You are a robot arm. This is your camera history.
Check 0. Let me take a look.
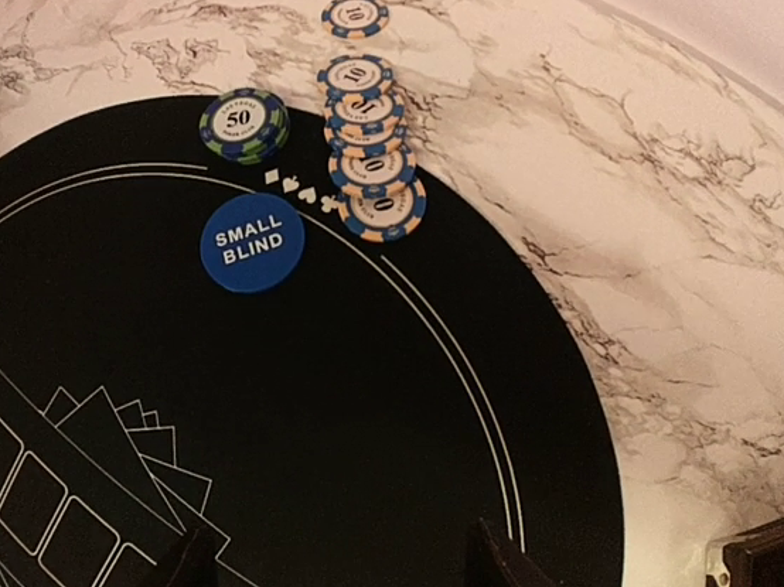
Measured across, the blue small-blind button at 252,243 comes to 0.049 m.
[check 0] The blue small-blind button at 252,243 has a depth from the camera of 0.216 m.
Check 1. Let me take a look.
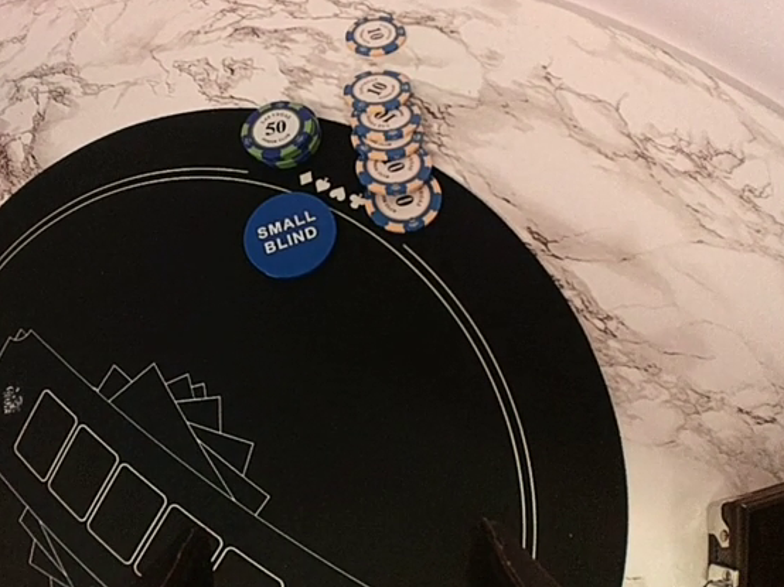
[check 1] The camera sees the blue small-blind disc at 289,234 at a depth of 0.249 m.
